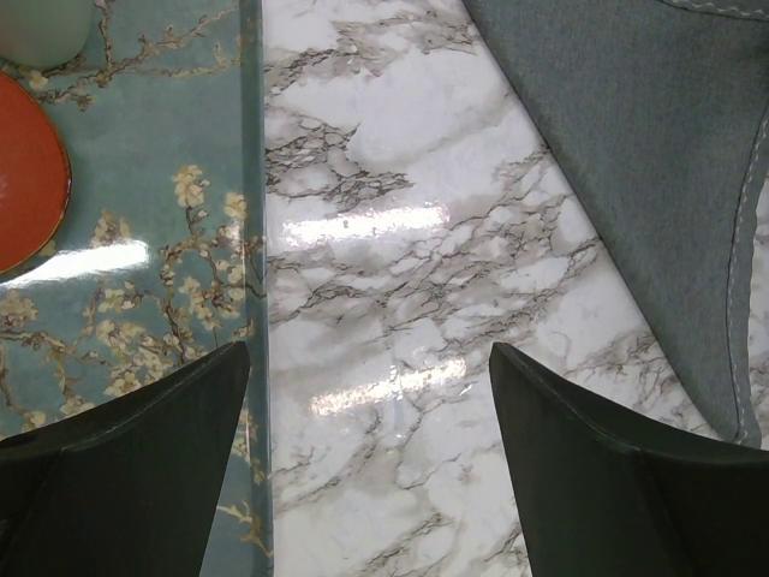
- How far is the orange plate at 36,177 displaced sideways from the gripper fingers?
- Left 17.5 cm.
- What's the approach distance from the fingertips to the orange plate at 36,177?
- About 11.9 cm.
